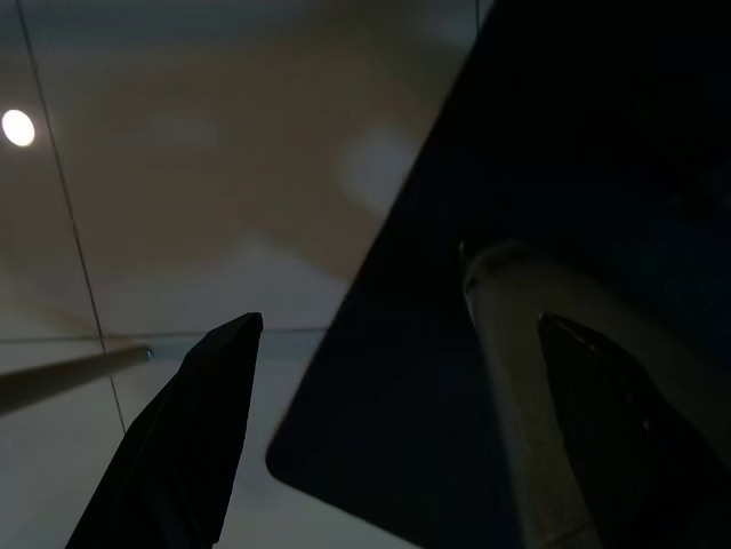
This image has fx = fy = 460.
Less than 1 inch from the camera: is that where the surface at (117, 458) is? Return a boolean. False
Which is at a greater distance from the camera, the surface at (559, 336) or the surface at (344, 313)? surface at (344, 313)
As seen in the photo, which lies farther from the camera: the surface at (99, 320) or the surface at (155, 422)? surface at (99, 320)
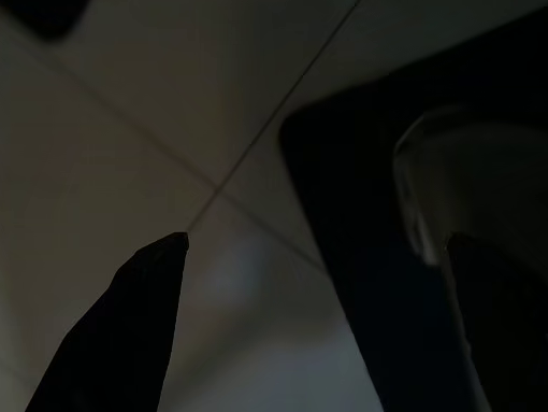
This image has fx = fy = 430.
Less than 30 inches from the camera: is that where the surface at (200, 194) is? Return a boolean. True
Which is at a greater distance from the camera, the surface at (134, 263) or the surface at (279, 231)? surface at (279, 231)
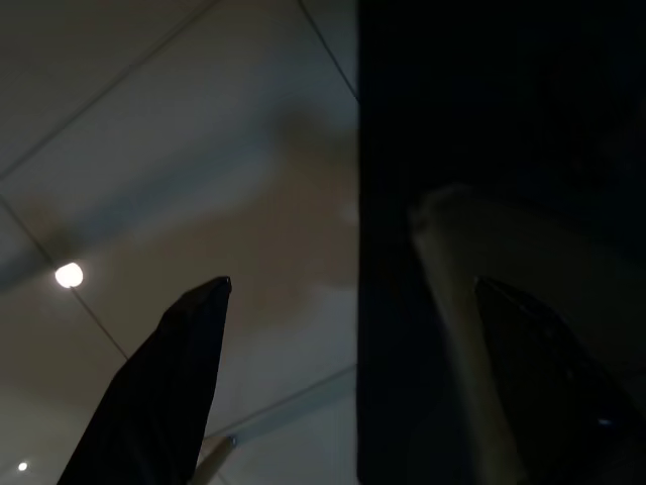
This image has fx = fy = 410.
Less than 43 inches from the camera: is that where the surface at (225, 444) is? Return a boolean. True
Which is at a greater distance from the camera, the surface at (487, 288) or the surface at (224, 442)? surface at (224, 442)
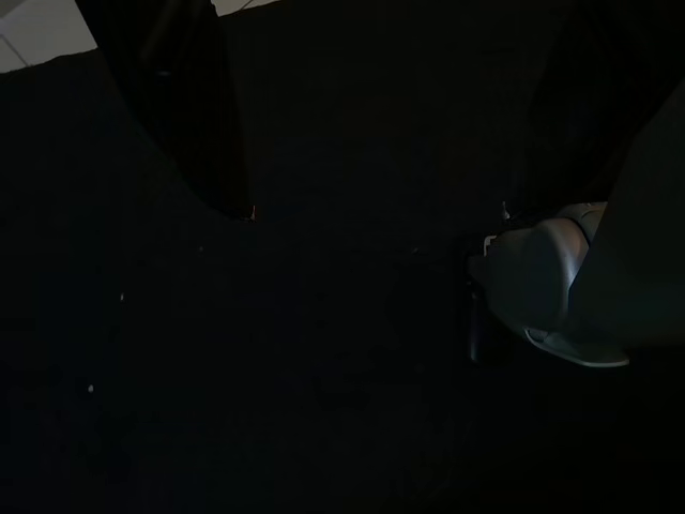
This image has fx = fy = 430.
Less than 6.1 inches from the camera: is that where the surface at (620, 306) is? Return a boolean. False
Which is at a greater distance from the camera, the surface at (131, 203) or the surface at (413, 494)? surface at (131, 203)
